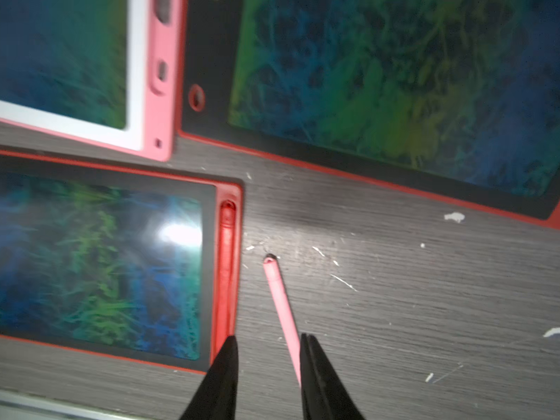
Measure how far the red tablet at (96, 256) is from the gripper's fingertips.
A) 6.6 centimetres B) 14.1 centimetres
B)
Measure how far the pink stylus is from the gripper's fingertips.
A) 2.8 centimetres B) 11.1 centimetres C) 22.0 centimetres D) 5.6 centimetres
D)
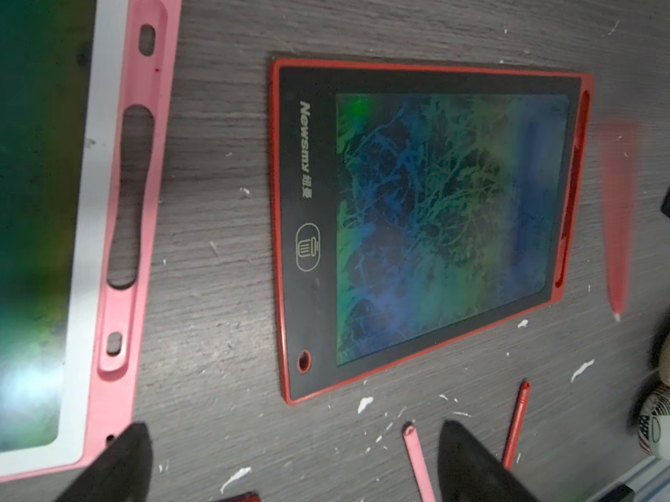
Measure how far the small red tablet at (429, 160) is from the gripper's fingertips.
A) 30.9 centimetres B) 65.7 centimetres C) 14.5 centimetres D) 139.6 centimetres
C)
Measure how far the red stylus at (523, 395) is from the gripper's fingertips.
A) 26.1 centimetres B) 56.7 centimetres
A)
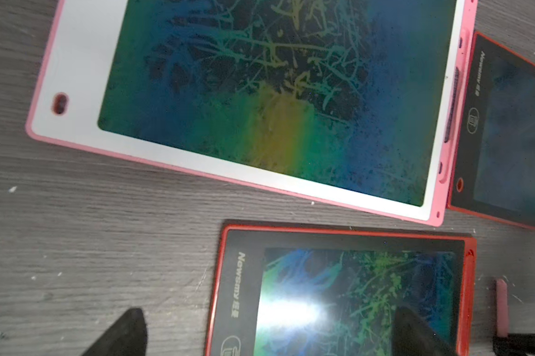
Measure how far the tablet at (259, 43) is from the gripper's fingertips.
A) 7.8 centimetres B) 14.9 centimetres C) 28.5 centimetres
B)
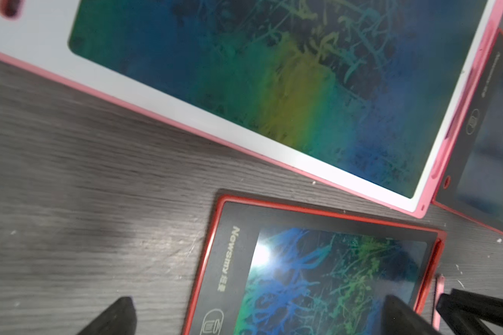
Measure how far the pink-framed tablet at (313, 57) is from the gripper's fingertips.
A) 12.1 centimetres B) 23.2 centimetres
A)
